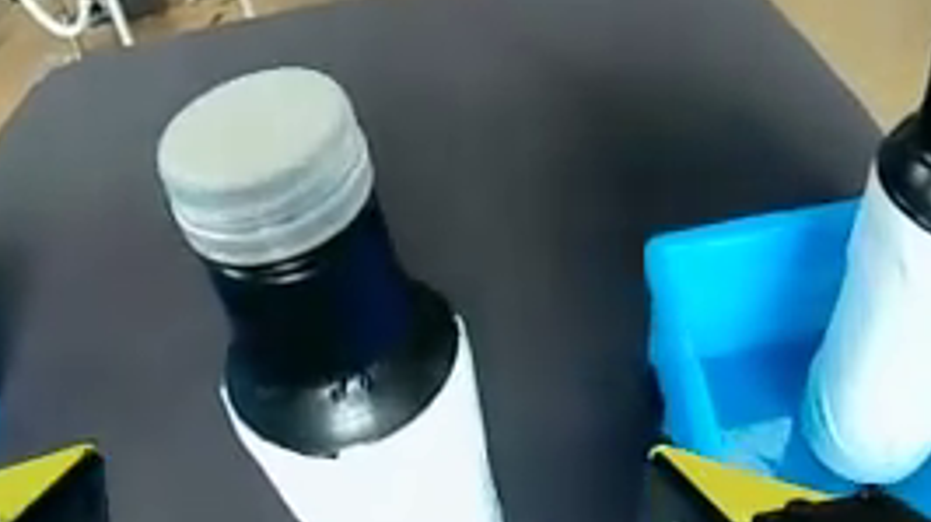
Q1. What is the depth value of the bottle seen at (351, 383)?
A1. Approx. 0.158 m.

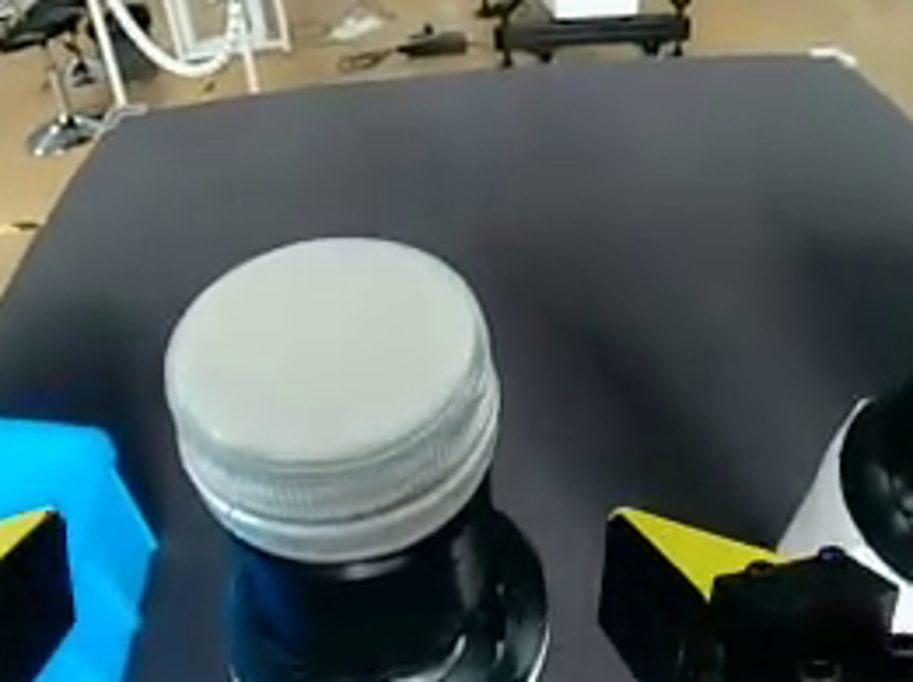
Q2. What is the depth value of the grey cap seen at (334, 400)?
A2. Approx. 0.079 m.

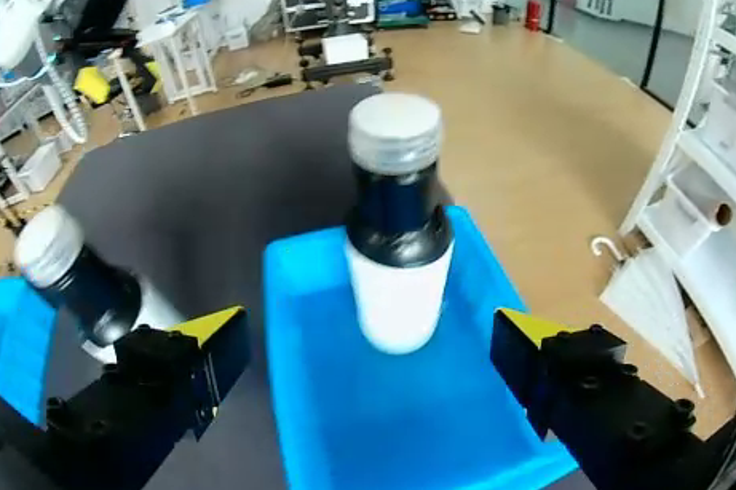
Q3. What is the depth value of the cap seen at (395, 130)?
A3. Approx. 0.138 m.

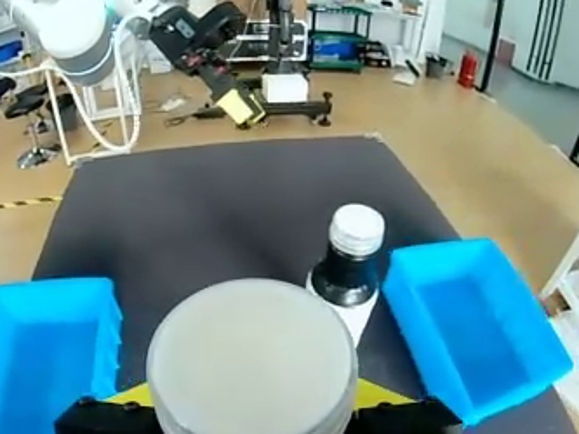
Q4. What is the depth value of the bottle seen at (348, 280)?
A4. Approx. 0.290 m.

